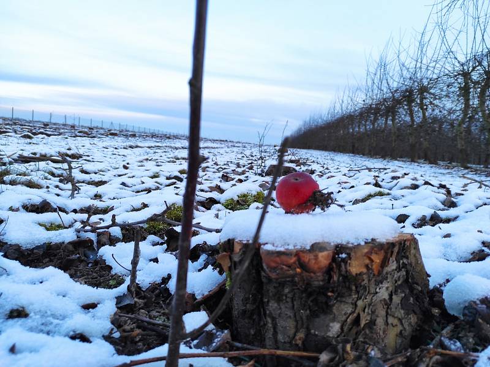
**Question:** How long is the moss patch seen at 244,201 in reality in inches?
**Answer:** It's about 4.9 inches long.

**Question:** The apple on stump seen at 301,193 less wide than 4 inches?
**Answer:** yes

**Question:** The moss patch seen at 244,201 or the apple on stump seen at 301,193: which one is farther away from the camera?
**Answer:** The moss patch, I'd say.

